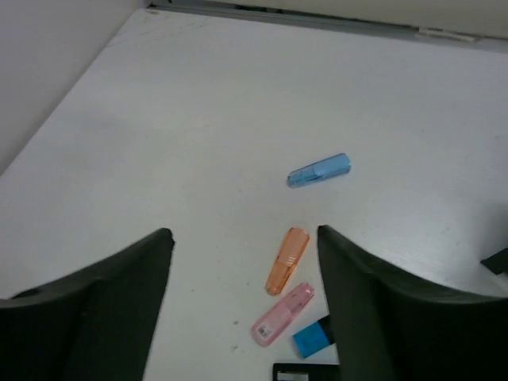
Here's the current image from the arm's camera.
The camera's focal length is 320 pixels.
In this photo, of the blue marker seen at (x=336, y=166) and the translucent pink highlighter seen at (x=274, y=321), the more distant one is the blue marker.
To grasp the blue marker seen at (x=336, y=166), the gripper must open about 1 inch.
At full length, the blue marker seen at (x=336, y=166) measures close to 3 inches.
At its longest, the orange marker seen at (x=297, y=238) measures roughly 3 inches.
